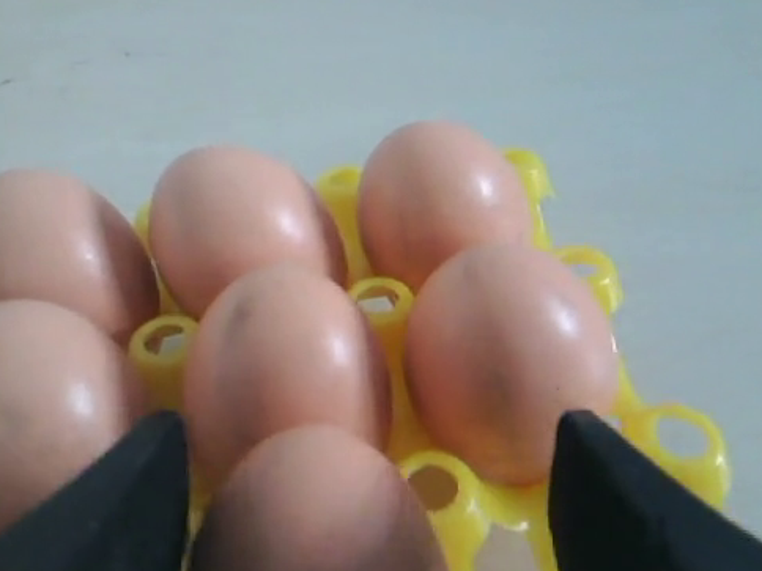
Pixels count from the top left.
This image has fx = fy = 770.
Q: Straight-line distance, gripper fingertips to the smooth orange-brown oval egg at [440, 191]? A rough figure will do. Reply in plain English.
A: Distance from the fingertips to the smooth orange-brown oval egg at [440, 191]: 7 centimetres.
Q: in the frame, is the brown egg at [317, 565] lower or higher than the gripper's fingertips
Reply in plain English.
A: The brown egg at [317, 565] is lower in the frame.
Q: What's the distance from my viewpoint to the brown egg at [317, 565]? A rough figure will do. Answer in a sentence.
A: The distance from the camera to the brown egg at [317, 565] is 10 centimetres.
